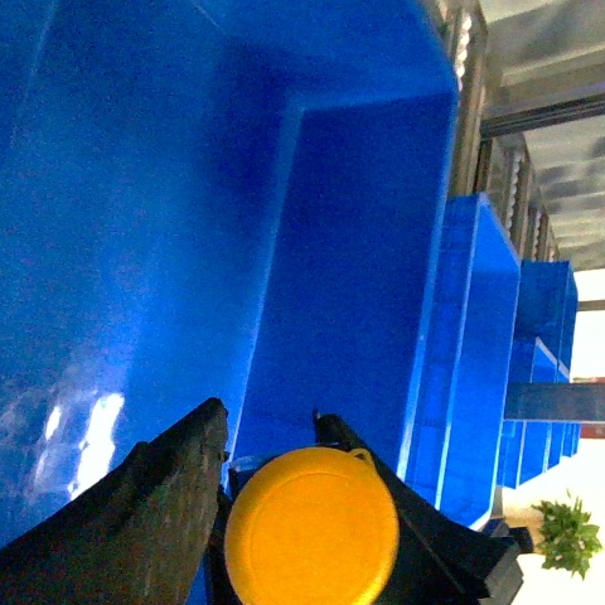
Q1. Where is the yellow button relative to my fingertips, in my own frame?
A1. Left 24 mm, down 31 mm, back 6 mm

